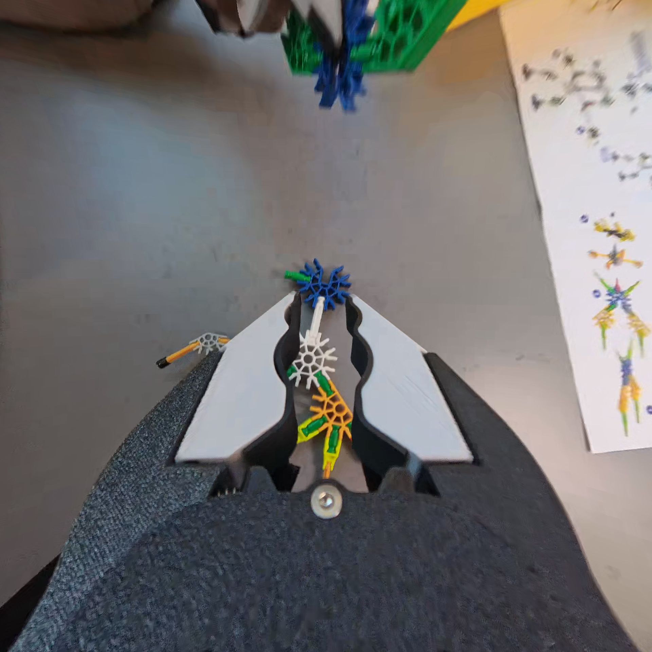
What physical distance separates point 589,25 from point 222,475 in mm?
453

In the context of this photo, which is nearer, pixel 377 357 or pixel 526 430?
pixel 377 357

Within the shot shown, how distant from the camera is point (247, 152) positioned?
0.209 metres

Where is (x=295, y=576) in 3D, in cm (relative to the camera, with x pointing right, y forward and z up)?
(-0.5, 4.3, -3.9)

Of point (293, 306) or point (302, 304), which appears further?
point (302, 304)

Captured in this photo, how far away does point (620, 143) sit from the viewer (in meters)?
0.234

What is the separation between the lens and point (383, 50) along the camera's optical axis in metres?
0.091

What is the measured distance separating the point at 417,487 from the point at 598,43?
0.418 m

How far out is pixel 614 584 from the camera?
7.01 inches

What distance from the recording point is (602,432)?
19.3 cm

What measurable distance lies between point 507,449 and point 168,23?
0.360m

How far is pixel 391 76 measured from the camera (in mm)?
230

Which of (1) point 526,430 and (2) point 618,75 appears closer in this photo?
(1) point 526,430

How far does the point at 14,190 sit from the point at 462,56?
0.367 m

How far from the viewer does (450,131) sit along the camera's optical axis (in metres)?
0.225

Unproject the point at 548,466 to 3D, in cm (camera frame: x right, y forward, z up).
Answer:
(15.2, 18.7, -9.6)

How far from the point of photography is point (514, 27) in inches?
9.76
